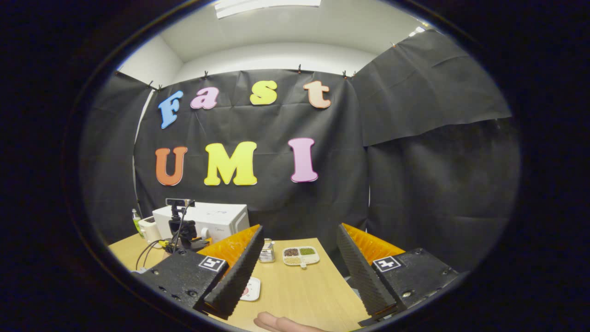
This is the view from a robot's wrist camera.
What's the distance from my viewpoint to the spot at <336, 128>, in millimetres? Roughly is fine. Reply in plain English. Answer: Its depth is about 926 mm.
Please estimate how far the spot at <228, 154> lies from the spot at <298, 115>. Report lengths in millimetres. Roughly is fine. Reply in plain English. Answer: I'd say 531 mm.
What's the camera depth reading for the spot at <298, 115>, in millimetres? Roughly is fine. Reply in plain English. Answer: Close to 911 mm.
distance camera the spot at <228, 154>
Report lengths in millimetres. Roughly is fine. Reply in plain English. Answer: Maybe 853 mm.
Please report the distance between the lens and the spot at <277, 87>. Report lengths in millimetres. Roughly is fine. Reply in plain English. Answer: Roughly 923 mm from the viewpoint.
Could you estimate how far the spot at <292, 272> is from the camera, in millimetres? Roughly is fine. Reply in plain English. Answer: Roughly 443 mm.
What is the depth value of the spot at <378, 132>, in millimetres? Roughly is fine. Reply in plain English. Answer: It's roughly 752 mm from the lens.
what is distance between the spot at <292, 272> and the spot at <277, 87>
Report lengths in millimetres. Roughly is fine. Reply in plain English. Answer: Close to 1234 mm.
